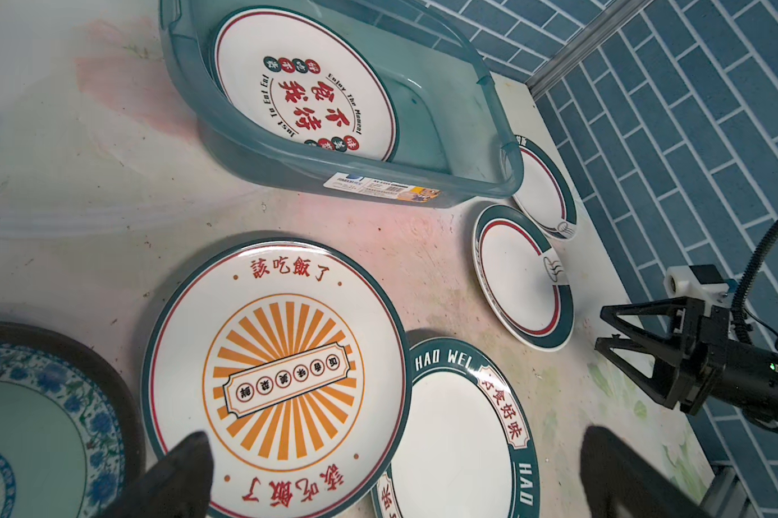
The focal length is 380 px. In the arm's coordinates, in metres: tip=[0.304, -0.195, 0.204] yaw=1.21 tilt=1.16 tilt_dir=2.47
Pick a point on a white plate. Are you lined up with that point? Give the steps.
White plate: at (277, 354)
Going straight down, the gripper lands at: (212, 467)
Gap right in the picture ≈ 0.026 m
Gap up in the picture ≈ 0.067 m
Picture right, in the arm's axes = (cos(yaw), sin(yaw)) = (cos(1.21), sin(1.21)) = (0.353, 0.936)
Picture up, in the arm's axes = (-sin(yaw), cos(yaw)) = (-0.936, 0.353)
Move = gap right × picture right + gap up × picture up = 0.026 × (0.353, 0.936) + 0.067 × (-0.936, 0.353) = (-0.054, 0.048) m
New position = tip + move = (0.304, -0.195) + (-0.054, 0.048) = (0.250, -0.147) m
Distance to move = √((-0.054)² + 0.048²) = 0.072 m
Lined up (within 0.02 m)? 0.072 ≥ 0.02, so no
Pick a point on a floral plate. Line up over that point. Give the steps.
Floral plate: at (7, 444)
Going straight down, the gripper lands at: (212, 467)
Gap right in the picture ≈ -0.099 m
Gap up in the picture ≈ 0.007 m
Picture right, in the arm's axes = (cos(yaw), sin(yaw)) = (cos(1.21), sin(1.21)) = (0.353, 0.936)
Picture up, in the arm's axes = (-sin(yaw), cos(yaw)) = (-0.936, 0.353)
Move = gap right × picture right + gap up × picture up = -0.099 × (0.353, 0.936) + 0.007 × (-0.936, 0.353) = (-0.041, -0.090) m
New position = tip + move = (0.304, -0.195) + (-0.041, -0.090) = (0.263, -0.285) m
Distance to move = √((-0.041)² + (-0.090)²) = 0.099 m
Lined up already (within 0.02 m)? 0.099 ≥ 0.02, so no
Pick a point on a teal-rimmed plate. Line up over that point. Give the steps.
Teal-rimmed plate: at (460, 480)
Going straight down, the gripper lands at: (212, 467)
Gap right in the picture ≈ 0.201 m
Gap up in the picture ≈ -0.004 m
Picture right, in the arm's axes = (cos(yaw), sin(yaw)) = (cos(1.21), sin(1.21)) = (0.353, 0.936)
Picture up, in the arm's axes = (-sin(yaw), cos(yaw)) = (-0.936, 0.353)
Move = gap right × picture right + gap up × picture up = 0.201 × (0.353, 0.936) + (-0.004) × (-0.936, 0.353) = (0.075, 0.187) m
New position = tip + move = (0.304, -0.195) + (0.075, 0.187) = (0.379, -0.008) m
Distance to move = √(0.075² + 0.187²) = 0.201 m
Lined up already (within 0.02 m)? 0.201 ≥ 0.02, so no
